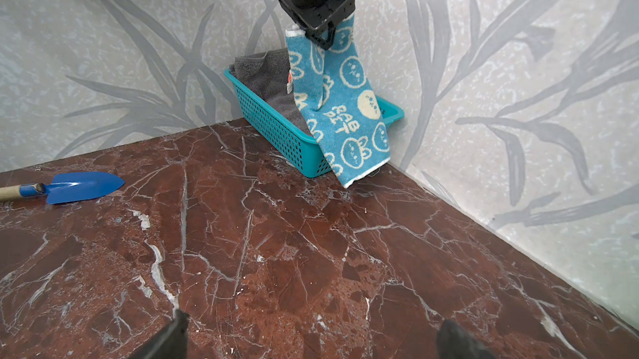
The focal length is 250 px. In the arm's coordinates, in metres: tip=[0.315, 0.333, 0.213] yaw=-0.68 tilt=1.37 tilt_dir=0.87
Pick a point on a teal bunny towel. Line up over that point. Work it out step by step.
Teal bunny towel: pixel (350, 117)
Spot straight below the gripper: below the picture
Gap right in the picture ≈ 0.080 m
Gap up in the picture ≈ 0.351 m
Picture right, in the arm's axes = (cos(yaw), sin(yaw)) = (cos(-0.68), sin(-0.68)) = (0.778, -0.629)
Picture up, in the arm's axes = (-sin(yaw), cos(yaw)) = (0.629, 0.778)
Move = gap right × picture right + gap up × picture up = 0.080 × (0.778, -0.629) + 0.351 × (0.629, 0.778) = (0.283, 0.223) m
New position = tip + move = (0.315, 0.333) + (0.283, 0.223) = (0.598, 0.556) m
Length of the move = √(0.283² + 0.223²) = 0.360 m
Lined up before moving (within 0.02 m)? 0.360 ≥ 0.02, so no
